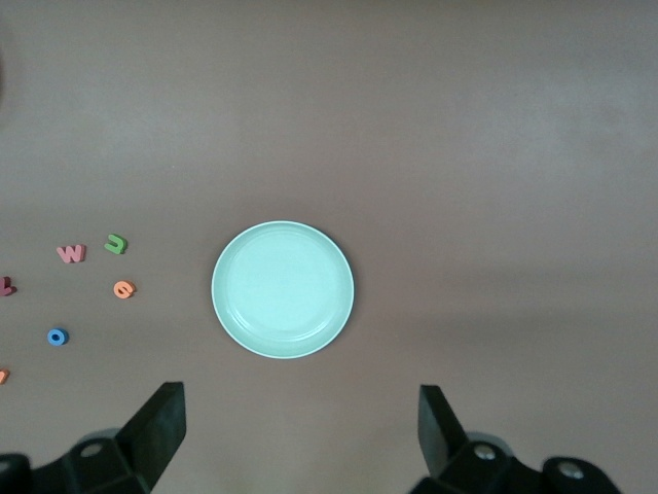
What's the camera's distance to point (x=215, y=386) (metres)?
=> 0.605
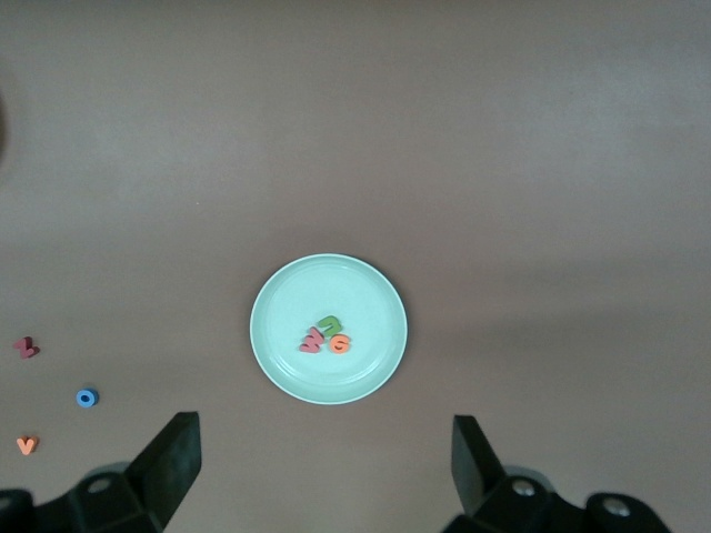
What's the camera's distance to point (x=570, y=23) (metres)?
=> 0.503
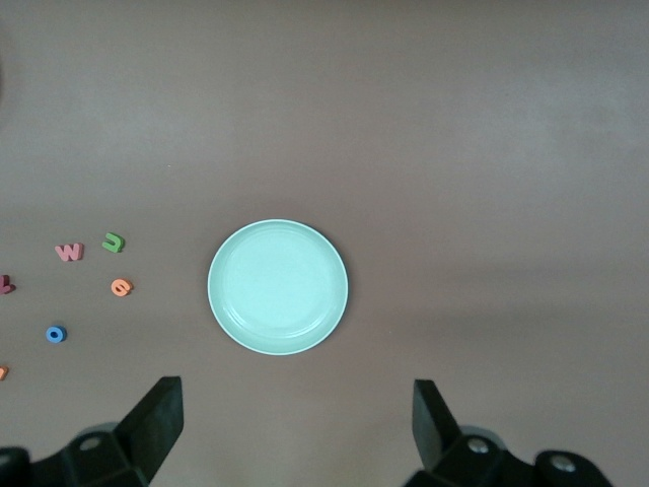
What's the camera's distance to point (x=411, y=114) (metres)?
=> 0.540
